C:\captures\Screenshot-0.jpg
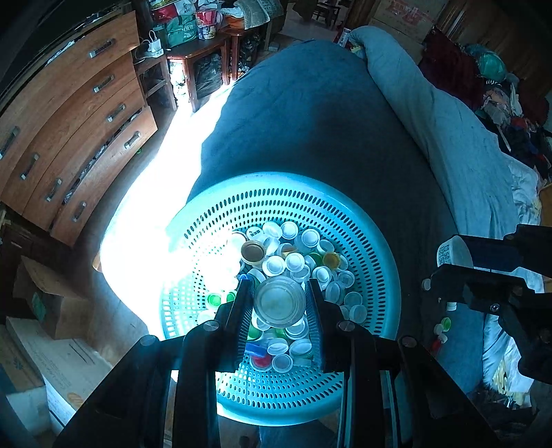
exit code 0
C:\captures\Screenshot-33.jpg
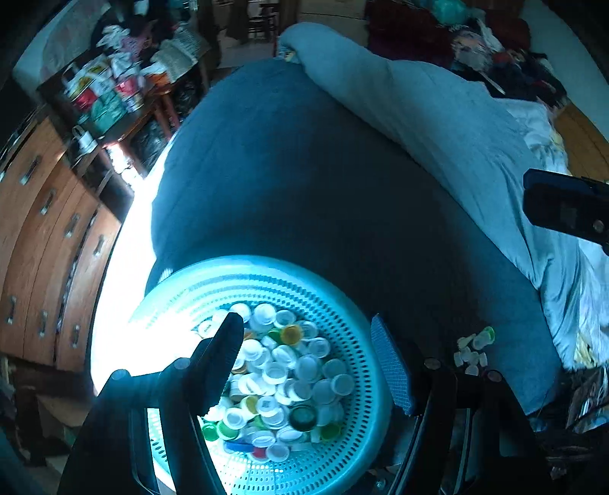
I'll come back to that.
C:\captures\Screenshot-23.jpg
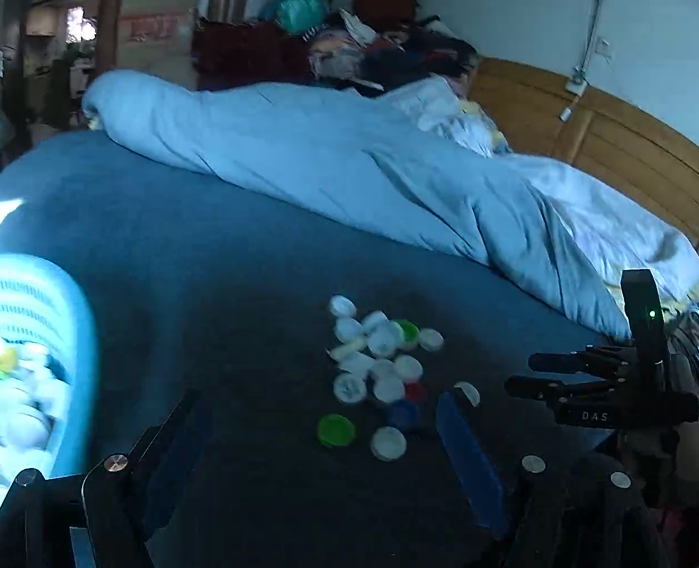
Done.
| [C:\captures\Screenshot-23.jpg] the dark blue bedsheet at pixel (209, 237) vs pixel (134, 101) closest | the dark blue bedsheet at pixel (209, 237) |
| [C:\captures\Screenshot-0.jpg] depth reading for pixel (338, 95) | 20 inches |
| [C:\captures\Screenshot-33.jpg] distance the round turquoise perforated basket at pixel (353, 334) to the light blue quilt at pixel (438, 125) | 23 inches |
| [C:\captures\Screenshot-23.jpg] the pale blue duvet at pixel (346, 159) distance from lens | 27 inches |
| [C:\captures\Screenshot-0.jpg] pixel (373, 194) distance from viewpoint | 16 inches |
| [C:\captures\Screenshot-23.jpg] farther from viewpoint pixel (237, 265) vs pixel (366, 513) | pixel (237, 265) |
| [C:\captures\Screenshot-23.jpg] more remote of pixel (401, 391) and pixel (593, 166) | pixel (593, 166) |
